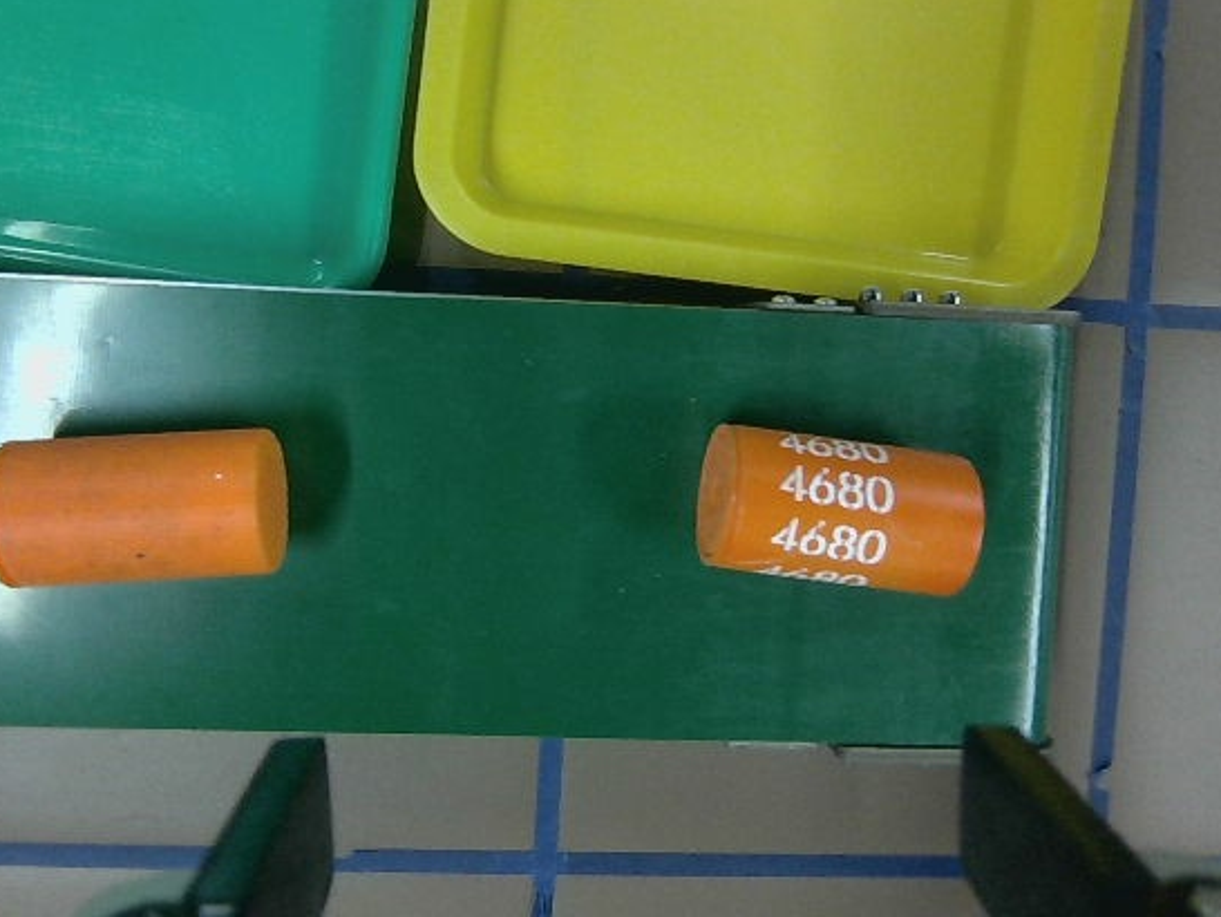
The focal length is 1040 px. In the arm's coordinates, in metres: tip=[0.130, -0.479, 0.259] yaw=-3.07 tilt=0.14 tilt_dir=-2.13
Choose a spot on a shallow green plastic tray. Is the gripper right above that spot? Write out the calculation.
Shallow green plastic tray: at (126, 57)
Going straight down, the gripper lands at: (553, 553)
Gap right in the image ≈ -0.156 m
Gap up in the image ≈ 0.185 m
Image right, in the arm's axes = (cos(yaw), sin(yaw)) = (cos(-3.07), sin(-3.07)) = (-0.997, -0.072)
Image up, in the arm's axes = (-sin(yaw), cos(yaw)) = (0.072, -0.997)
Move = gap right × image right + gap up × image up = -0.156 × (-0.997, -0.072) + 0.185 × (0.072, -0.997) = (0.169, -0.173) m
New position = tip + move = (0.130, -0.479) + (0.169, -0.173) = (0.299, -0.652) m
Length of the move = √(0.169² + (-0.173)²) = 0.242 m
Lined up (within 0.02 m)? 0.242 ≥ 0.02, so no
